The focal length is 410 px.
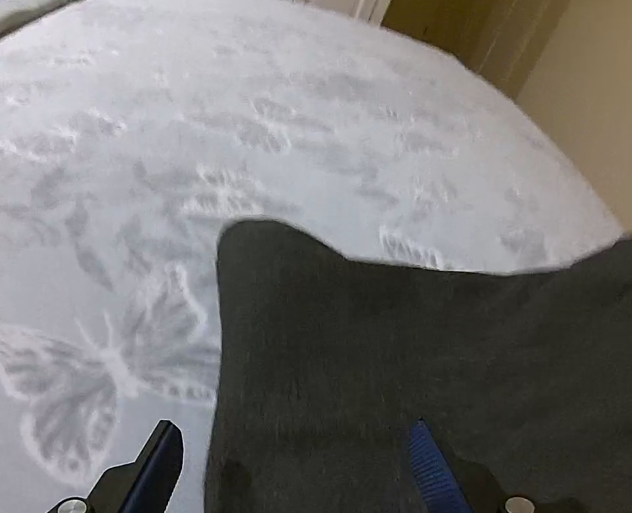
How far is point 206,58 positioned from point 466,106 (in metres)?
0.52

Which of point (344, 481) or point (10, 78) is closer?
point (344, 481)

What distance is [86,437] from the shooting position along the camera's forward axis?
141 millimetres

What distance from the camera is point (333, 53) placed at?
75.0 cm

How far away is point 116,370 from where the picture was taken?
170 mm

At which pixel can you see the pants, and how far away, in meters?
[362, 409], 0.182 meters

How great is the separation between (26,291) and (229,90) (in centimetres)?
35.4

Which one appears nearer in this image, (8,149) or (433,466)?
(433,466)

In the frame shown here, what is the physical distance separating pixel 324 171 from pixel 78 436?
0.949 feet

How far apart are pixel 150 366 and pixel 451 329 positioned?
172mm

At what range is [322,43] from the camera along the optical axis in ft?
2.62

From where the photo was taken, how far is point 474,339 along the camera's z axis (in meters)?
0.23

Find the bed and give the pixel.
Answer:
(98, 145)

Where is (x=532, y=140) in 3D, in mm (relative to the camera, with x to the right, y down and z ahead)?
(484, -280, 812)

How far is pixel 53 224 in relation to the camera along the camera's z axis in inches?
8.81

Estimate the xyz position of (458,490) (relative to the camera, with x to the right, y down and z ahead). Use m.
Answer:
(0.033, 0.051, 0.077)

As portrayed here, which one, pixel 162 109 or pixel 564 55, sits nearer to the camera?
pixel 162 109

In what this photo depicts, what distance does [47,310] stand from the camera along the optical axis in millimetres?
179

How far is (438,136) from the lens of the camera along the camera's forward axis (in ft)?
1.81
